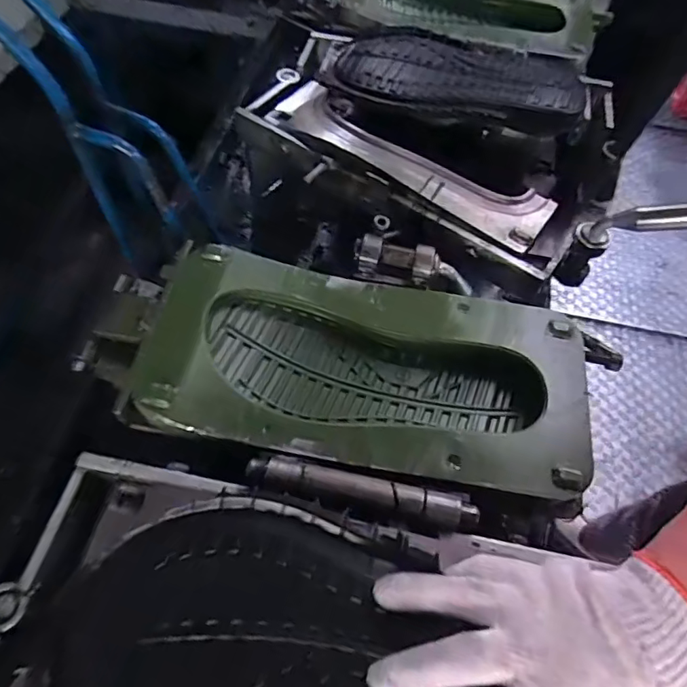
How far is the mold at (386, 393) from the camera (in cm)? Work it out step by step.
Opposite edges: (97, 325), (590, 440)
Actual size ~ 41.0 cm
Size in pixels = sqrt((590 - 97)**2 + (440 - 325)**2) = 506 px
Focal length ~ 520 px
Distance from the camera = focal length * actual size / size in pixels = 520 * 41.0 / 506 = 42.1 cm
